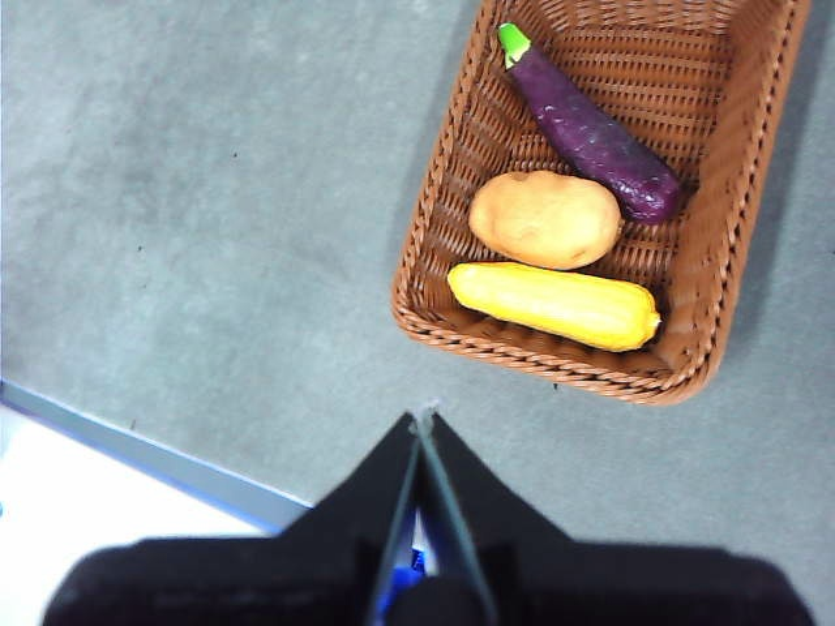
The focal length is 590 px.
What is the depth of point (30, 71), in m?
0.641
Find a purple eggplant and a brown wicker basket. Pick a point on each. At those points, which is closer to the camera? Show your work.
Purple eggplant: pixel (587, 131), depth ≈ 36.7 cm
Brown wicker basket: pixel (746, 170), depth ≈ 32.3 cm
Depths: 32.3 < 36.7
Closer to the camera: brown wicker basket
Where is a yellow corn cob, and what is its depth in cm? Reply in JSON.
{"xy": [555, 303], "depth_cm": 35.2}
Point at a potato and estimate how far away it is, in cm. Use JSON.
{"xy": [547, 219], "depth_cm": 34.4}
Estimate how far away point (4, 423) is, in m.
0.533
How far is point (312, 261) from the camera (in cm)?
47.1
